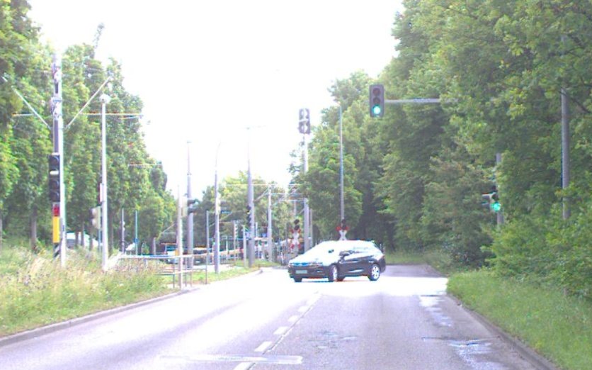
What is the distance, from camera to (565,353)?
28.8m

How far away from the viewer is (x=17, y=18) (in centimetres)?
3291

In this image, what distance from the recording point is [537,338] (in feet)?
113

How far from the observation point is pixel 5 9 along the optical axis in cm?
3296
